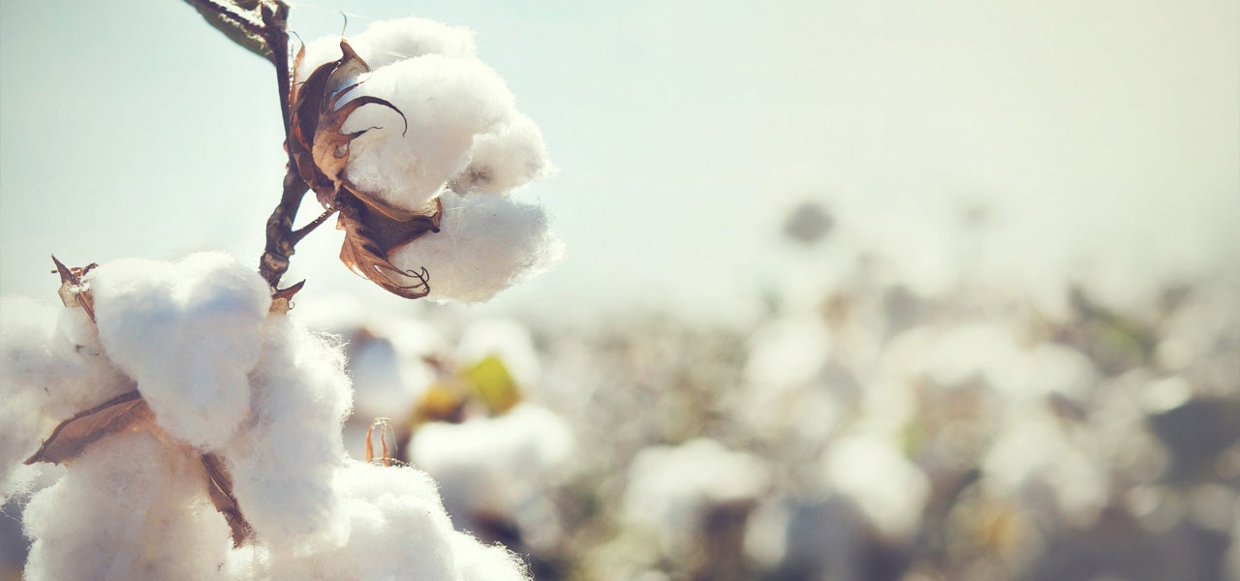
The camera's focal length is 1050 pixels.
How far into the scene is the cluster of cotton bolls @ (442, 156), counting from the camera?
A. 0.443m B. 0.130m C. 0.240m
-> C
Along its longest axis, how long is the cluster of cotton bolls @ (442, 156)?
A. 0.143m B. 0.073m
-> B
